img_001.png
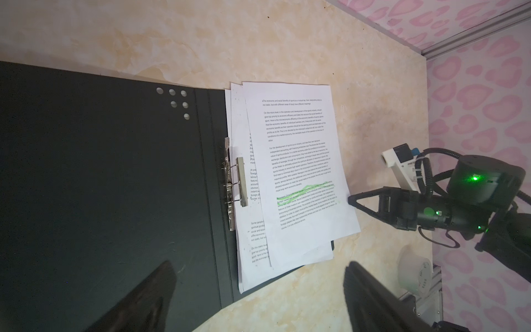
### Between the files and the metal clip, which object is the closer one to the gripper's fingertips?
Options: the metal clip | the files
the metal clip

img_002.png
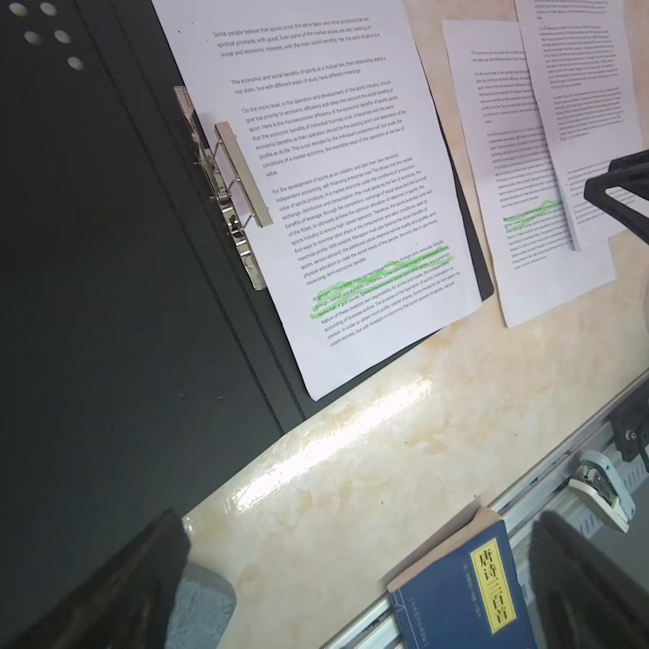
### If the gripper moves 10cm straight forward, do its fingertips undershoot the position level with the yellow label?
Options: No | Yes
Yes

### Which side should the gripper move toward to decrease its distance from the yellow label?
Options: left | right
right

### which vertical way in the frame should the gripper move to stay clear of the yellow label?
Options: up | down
up

